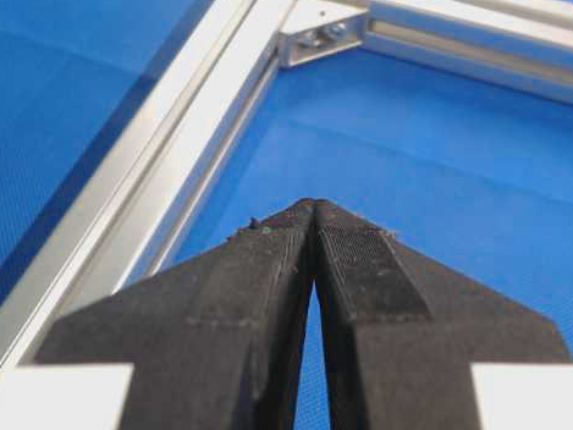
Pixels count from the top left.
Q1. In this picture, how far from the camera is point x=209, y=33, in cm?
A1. around 30.7 cm

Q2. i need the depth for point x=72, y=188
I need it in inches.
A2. around 11.2 in

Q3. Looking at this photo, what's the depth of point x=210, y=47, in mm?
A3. around 303 mm

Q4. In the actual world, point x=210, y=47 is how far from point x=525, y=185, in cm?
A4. around 13.2 cm

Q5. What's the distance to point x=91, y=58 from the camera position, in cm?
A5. around 33.1 cm

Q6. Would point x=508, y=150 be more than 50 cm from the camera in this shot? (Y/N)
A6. N

